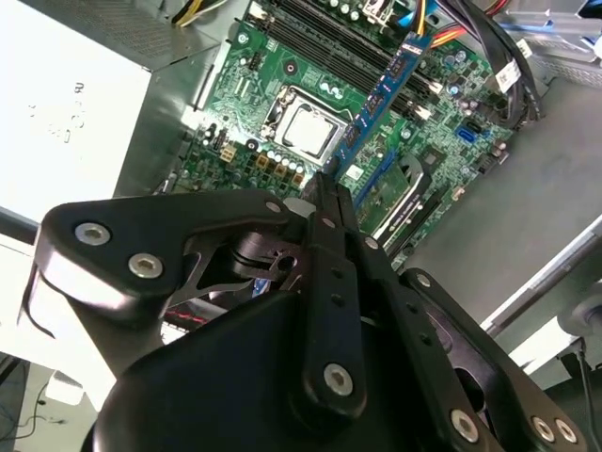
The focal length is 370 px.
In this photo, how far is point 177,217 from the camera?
0.089m

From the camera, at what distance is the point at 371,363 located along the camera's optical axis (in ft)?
0.267

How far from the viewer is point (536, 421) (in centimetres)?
8.0

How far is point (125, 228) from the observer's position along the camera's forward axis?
0.078m

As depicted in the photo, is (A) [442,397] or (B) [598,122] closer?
(A) [442,397]

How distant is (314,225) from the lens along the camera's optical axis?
0.380ft

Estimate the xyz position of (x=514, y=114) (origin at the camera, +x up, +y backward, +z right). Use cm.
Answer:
(7.6, -25.8, 15.0)

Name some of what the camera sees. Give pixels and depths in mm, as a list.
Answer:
- ram [381, 94]: 169 mm

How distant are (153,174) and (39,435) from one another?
7.230 ft

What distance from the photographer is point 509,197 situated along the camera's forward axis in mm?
298

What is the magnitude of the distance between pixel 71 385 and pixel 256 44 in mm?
321

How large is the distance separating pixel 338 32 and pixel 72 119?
19.7 centimetres

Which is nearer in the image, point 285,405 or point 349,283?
point 285,405

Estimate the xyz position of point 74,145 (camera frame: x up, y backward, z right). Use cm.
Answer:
(4.1, -19.3, -11.8)

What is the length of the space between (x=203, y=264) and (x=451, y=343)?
2.88 inches

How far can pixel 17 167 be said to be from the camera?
0.201 metres

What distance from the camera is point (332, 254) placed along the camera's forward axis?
101 millimetres
